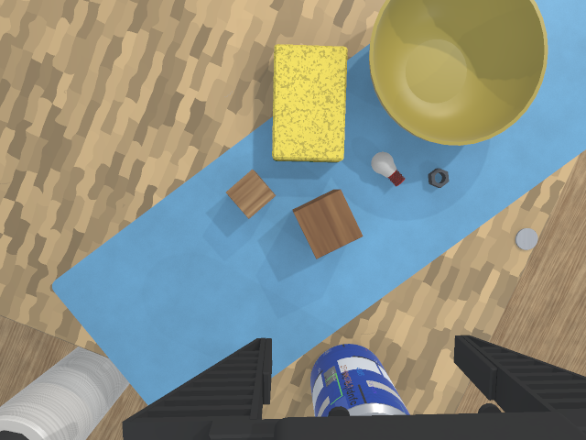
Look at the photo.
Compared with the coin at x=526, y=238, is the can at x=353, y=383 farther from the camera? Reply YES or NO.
NO
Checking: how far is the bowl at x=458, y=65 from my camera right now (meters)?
about 0.344 meters
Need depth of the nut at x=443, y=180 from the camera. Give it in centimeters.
about 35.1 centimeters
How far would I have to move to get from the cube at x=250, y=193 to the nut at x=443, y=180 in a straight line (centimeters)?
about 18.3 centimeters
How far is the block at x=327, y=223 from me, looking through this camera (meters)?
about 0.312 meters
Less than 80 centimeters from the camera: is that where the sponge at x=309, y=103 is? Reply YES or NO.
YES
